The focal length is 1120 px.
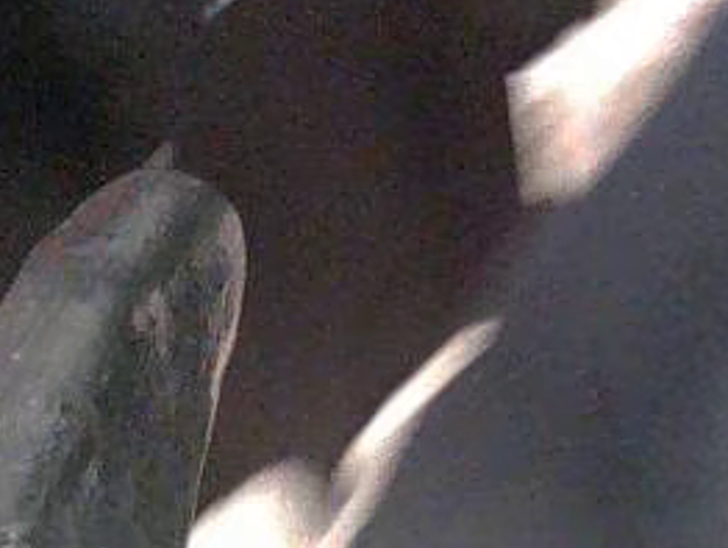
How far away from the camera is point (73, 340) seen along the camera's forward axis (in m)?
0.071

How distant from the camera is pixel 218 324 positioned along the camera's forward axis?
0.097m

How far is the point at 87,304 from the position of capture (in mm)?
75

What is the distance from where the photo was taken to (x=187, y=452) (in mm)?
89
